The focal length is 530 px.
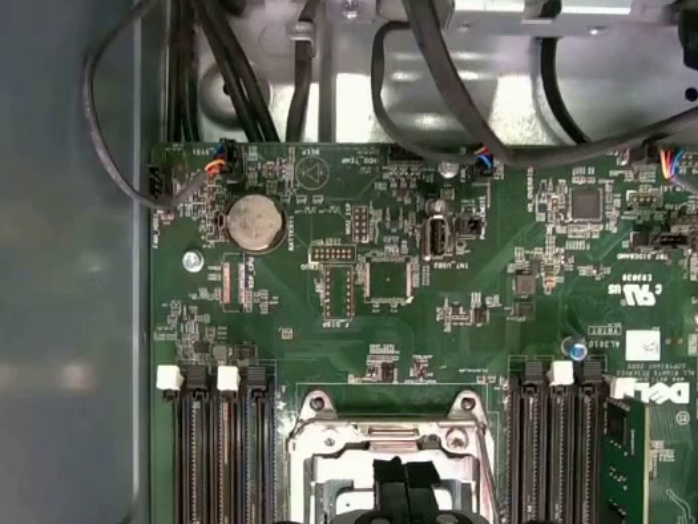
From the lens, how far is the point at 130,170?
18.8 cm

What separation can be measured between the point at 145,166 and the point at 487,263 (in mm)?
130

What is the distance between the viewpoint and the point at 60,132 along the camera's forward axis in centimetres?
14.8

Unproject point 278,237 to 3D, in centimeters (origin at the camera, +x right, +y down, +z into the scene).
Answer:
(-2.6, -0.9, 19.4)

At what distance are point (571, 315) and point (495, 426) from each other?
5.0 centimetres

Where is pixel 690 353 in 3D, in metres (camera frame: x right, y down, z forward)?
(0.129, 0.034, 0.191)

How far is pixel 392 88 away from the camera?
21.0 centimetres

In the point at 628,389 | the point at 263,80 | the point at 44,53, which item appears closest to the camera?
the point at 44,53

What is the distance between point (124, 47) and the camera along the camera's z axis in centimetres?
18.2

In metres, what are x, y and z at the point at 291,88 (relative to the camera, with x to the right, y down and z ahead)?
(-0.023, -0.070, 0.215)

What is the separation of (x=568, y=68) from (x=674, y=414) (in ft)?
0.462

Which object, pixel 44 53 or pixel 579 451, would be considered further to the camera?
pixel 579 451

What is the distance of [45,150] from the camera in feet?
0.463

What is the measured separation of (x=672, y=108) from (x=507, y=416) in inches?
5.53

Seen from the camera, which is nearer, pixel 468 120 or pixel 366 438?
pixel 468 120

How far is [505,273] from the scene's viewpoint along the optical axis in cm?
19.4

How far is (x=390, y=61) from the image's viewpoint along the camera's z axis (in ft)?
0.692

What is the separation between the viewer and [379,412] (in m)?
0.194

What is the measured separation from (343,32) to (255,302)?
11.2 cm

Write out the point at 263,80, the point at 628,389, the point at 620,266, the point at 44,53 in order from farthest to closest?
the point at 263,80 → the point at 620,266 → the point at 628,389 → the point at 44,53

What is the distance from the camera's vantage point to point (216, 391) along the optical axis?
0.622 feet

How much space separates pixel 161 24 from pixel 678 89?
0.207 metres
